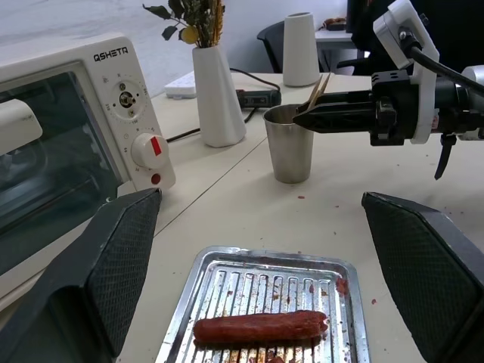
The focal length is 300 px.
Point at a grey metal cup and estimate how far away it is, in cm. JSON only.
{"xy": [290, 140], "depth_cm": 35.1}
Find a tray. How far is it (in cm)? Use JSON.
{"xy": [232, 281], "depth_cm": 26.3}
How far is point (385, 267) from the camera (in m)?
0.088
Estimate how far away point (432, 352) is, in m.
0.067
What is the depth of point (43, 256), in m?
0.264
